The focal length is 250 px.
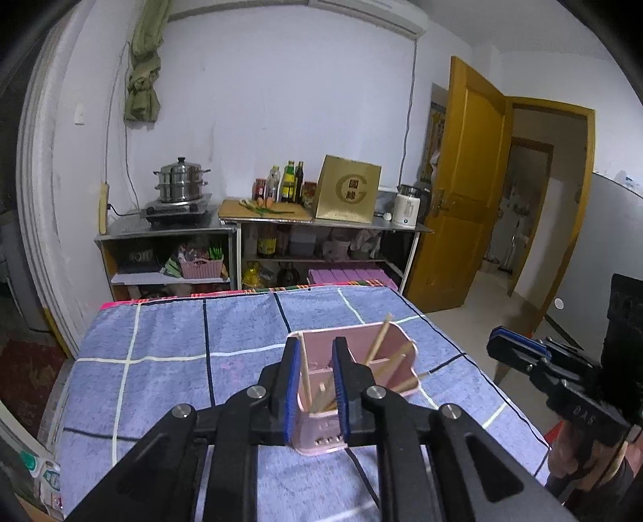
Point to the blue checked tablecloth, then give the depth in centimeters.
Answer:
(168, 353), 36.5 centimeters

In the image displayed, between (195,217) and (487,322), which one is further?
(487,322)

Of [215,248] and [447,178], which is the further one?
[447,178]

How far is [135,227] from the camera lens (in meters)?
0.934

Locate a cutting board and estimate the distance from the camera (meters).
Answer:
(295, 217), 1.135 meters

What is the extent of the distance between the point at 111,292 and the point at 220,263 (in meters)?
0.670

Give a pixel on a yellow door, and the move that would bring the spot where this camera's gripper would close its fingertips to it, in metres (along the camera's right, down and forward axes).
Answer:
[461, 180], offset (0.960, -0.707, 1.227)

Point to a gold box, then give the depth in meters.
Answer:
(347, 188), 1.127 meters

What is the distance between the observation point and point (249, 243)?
1430mm

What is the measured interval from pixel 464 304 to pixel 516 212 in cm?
233.7

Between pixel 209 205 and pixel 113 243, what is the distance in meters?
0.608

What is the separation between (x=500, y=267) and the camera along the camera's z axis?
3.195m

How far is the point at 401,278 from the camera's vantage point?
1.555 meters

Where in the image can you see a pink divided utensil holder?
[396, 363]

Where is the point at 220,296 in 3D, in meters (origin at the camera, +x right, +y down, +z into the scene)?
(-0.215, 0.035, 0.511)

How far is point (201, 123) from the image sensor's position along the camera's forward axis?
1.117 metres

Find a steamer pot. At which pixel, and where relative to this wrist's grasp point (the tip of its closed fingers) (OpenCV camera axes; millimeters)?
(181, 180), offset (-664, -518, 856)

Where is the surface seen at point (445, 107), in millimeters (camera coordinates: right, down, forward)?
(1002, -1383, 1405)

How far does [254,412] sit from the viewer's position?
0.223ft

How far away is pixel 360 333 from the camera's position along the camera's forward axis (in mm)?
308

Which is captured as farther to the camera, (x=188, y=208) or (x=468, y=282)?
(x=468, y=282)

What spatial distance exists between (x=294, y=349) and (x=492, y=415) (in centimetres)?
44.2

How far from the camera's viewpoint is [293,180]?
1.413 m
